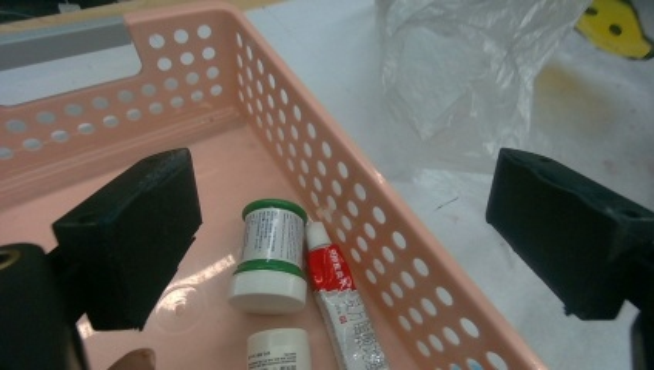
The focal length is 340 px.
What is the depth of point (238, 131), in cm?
26.1
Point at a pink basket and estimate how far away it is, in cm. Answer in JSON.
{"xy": [215, 99], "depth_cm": 25.9}
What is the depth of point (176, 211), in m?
0.08
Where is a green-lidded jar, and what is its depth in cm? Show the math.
Pixel: (269, 279)
Edge pixels: (242, 256), (303, 256)
Size in the image = 303 - 242 = 61 px
Physical size: about 3.2 cm
Distance from the camera = focal length * physical size / size in the image = 340 * 3.2 / 61 = 17.8 cm
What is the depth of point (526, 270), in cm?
22.9
